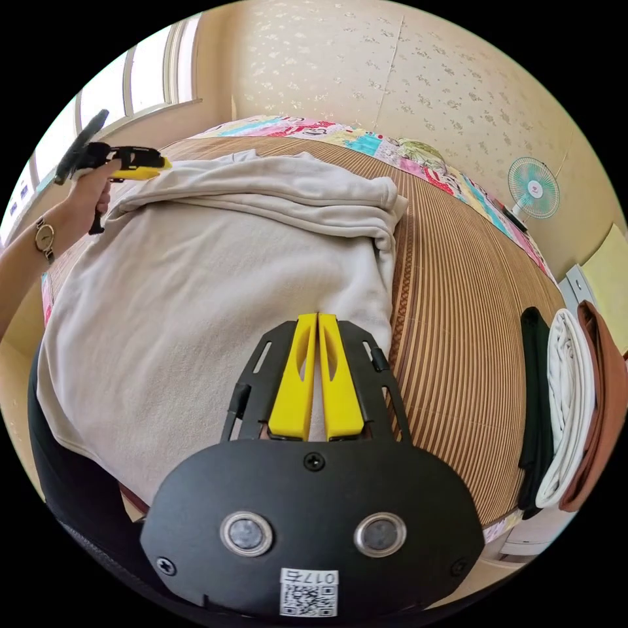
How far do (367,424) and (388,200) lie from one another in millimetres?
247

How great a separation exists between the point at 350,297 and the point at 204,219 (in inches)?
8.37

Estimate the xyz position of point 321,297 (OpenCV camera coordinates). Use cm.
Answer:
(0.5, -2.3, 16.9)

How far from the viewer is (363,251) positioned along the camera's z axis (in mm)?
195

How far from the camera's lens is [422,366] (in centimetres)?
16.0

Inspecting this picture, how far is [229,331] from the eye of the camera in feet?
0.461

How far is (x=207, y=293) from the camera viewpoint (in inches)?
5.96

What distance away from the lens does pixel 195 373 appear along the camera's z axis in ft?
0.404

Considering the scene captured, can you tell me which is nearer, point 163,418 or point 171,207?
point 163,418

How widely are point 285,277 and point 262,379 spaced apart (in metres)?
0.114

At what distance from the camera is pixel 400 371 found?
15.6 cm

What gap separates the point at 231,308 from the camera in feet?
0.478

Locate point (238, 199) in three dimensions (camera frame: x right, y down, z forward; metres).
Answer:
(-0.103, -0.162, 0.200)

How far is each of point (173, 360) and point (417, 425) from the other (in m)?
0.216

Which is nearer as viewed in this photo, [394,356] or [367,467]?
[367,467]

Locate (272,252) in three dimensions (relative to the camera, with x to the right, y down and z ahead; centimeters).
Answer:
(-4.6, -7.3, 18.2)

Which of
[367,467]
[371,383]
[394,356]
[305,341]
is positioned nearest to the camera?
[367,467]

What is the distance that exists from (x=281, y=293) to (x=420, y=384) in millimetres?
154

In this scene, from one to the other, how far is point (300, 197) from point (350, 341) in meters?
0.205

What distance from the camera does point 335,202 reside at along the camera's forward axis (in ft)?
0.651

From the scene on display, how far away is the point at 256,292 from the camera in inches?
6.10

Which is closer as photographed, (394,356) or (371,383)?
(371,383)

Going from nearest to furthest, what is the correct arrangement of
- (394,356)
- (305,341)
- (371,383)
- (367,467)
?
(367,467)
(371,383)
(305,341)
(394,356)
